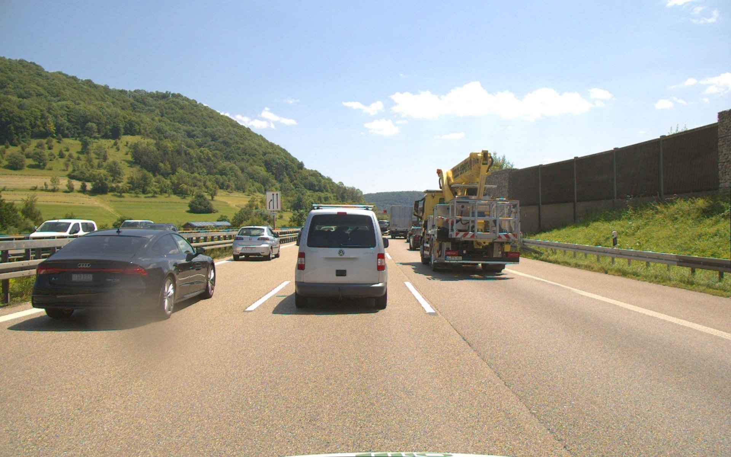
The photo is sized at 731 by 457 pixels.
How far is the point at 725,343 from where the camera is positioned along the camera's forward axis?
8.26m

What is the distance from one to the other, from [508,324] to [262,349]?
4108mm

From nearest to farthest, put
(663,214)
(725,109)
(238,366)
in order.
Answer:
1. (238,366)
2. (725,109)
3. (663,214)

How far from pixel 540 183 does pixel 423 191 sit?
22.0m

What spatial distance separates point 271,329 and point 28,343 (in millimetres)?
3184

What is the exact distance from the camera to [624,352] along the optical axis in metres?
7.54

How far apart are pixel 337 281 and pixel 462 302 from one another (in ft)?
10.7

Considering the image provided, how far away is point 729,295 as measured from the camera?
14.0 meters

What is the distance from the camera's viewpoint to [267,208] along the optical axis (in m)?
52.9

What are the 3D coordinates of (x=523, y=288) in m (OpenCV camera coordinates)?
(3.78, 1.52, 15.31)

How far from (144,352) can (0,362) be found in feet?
4.92

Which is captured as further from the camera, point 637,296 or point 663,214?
point 663,214

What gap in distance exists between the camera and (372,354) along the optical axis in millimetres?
7367

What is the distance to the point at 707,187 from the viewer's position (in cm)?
2733

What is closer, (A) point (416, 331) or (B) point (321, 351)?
(B) point (321, 351)

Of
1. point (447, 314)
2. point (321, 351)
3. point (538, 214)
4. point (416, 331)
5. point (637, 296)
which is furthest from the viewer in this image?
point (538, 214)

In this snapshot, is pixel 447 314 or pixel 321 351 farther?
pixel 447 314

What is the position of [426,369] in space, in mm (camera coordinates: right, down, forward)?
(597, 1497, 6676)

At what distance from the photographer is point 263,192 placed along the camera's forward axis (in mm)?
52742

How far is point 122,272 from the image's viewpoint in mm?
8755

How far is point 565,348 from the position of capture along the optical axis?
7.90 metres

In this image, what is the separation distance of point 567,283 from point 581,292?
2.28 m

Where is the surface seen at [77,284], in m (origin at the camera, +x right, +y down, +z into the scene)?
(-4.13, 0.80, 8.63)
